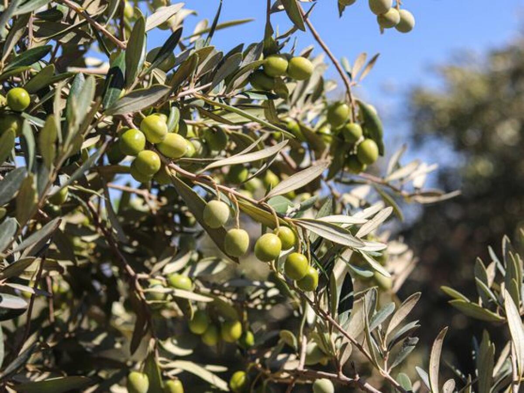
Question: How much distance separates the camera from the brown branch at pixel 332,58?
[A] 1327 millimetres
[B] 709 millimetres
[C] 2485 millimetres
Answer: B

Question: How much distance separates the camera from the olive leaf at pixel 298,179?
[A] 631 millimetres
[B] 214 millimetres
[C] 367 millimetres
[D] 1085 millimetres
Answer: A

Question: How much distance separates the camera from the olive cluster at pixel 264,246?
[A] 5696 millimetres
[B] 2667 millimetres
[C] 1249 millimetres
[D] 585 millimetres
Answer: D

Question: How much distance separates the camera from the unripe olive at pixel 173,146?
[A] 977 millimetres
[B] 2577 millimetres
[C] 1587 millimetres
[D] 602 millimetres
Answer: D

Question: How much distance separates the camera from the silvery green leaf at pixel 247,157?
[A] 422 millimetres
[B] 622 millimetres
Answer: B

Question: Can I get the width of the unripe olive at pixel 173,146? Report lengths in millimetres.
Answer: 16 millimetres.

